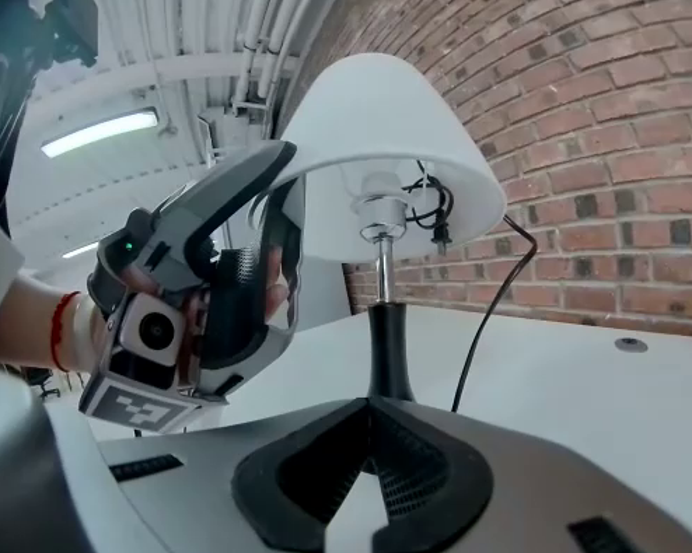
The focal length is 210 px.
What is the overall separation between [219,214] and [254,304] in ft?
0.17

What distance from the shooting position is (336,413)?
0.08 meters

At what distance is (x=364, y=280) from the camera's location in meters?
1.03

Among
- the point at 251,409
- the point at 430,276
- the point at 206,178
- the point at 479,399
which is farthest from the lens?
the point at 430,276

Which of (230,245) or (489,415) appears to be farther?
(230,245)

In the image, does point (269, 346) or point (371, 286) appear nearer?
point (269, 346)

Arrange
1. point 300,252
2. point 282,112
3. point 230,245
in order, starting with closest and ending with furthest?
point 300,252
point 230,245
point 282,112

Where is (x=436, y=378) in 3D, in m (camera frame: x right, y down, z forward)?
(0.134, 0.153, 0.277)

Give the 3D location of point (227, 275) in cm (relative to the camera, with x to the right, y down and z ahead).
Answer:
(-6.9, -0.2, 11.6)

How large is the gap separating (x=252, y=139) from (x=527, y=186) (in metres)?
2.75

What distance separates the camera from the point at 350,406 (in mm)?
89

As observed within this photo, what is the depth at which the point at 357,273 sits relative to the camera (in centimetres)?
107.1

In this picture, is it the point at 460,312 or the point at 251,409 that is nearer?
the point at 251,409

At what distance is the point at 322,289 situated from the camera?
1030 millimetres

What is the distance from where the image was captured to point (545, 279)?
34.0 centimetres

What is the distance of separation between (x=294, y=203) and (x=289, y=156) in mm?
26

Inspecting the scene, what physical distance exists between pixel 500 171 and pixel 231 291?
1.839 feet

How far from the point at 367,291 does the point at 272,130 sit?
2251 millimetres

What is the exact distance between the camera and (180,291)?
116 mm

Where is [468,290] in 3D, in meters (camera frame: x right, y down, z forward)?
(0.341, 0.036, 0.531)

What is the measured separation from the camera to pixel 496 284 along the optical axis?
0.45m

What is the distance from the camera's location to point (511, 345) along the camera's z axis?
298 millimetres

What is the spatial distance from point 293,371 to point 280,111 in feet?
8.21
